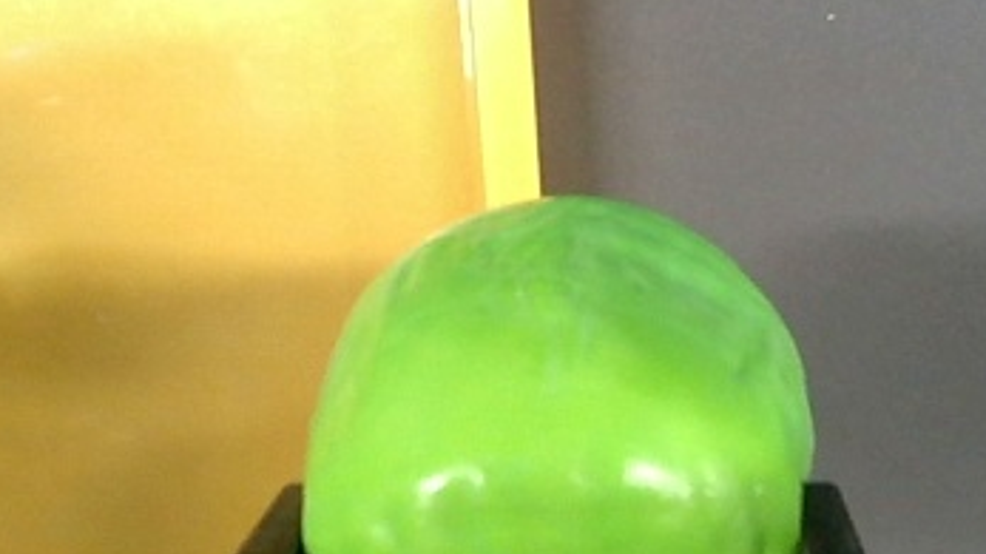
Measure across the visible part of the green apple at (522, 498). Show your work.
True span ≈ 6.5 cm
Edges: (306, 476), (798, 527)
Span in the image = √((798 − 306)² + (527 − 476)²) = 495 px
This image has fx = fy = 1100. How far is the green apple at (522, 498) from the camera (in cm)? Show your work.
Depth = focal length × true span ÷ span in the image = 1100 × 6.5 ÷ 495 = 14.4 cm
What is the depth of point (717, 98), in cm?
30.6
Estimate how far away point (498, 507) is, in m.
0.13
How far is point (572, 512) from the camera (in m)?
0.13
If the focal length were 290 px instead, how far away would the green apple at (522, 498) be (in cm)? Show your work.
Depth = focal length × true span ÷ span in the image = 290 × 6.5 ÷ 495 = 3.8 cm
